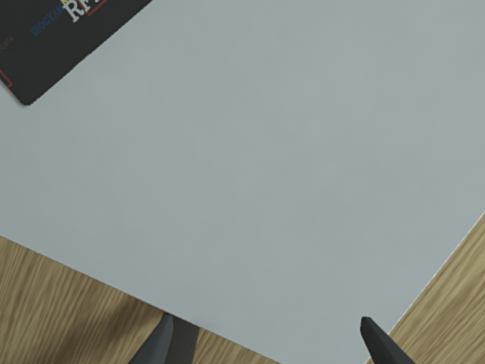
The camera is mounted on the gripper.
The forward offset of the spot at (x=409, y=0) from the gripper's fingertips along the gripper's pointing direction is 0.040 m.
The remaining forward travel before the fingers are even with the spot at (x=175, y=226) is 0.042 m.
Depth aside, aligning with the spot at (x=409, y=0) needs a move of 0.057 m to the right and 0.121 m up.
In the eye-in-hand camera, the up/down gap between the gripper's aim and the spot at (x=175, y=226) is 0.024 m up.
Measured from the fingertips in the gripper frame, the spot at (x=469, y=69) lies 0.085 m to the right, 0.095 m up and 0.039 m forward.
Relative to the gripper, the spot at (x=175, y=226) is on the left.
